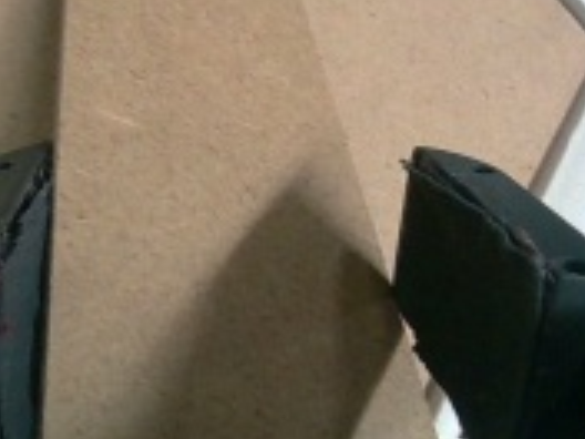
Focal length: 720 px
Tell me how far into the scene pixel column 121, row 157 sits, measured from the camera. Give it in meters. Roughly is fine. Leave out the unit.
0.09
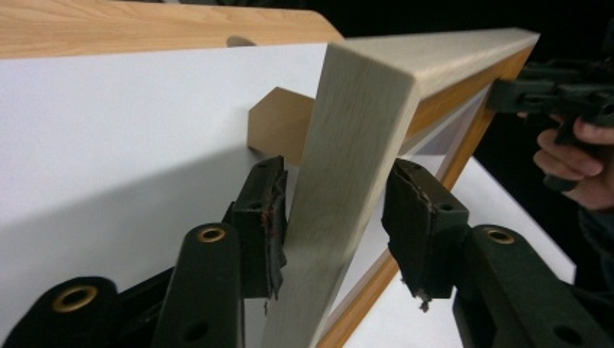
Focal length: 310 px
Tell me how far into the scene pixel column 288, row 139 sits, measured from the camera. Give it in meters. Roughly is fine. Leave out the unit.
0.26
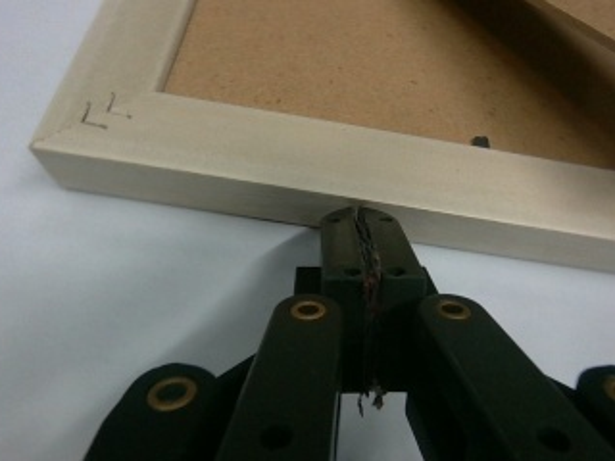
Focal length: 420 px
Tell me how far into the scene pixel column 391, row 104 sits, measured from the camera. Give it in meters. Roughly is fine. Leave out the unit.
0.18
